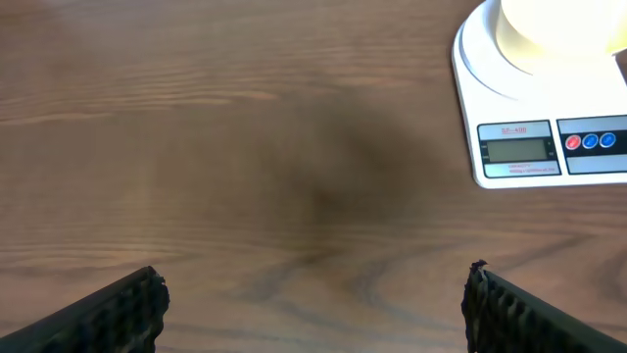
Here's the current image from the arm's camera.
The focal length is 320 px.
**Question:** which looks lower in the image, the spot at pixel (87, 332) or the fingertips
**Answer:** The spot at pixel (87, 332).

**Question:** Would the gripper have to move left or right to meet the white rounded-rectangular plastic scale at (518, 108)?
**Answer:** Right.

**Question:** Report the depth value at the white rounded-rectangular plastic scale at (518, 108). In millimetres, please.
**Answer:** 310 mm.

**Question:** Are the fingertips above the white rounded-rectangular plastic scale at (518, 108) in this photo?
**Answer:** No.

